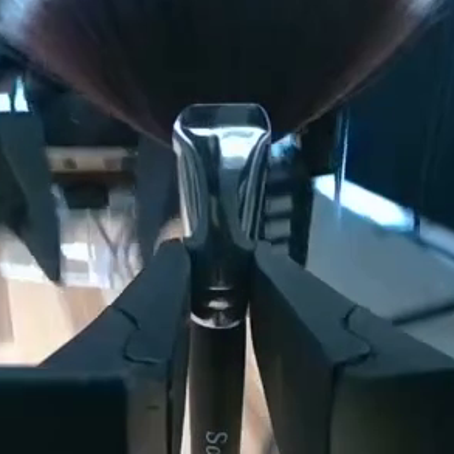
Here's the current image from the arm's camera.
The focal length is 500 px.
1. is the silver ferrule @ [222, 135] over 3.9 cm wide
No.
2. longest dimension the silver ferrule @ [222, 135]
In cm, please.
Approximately 4.4 cm.
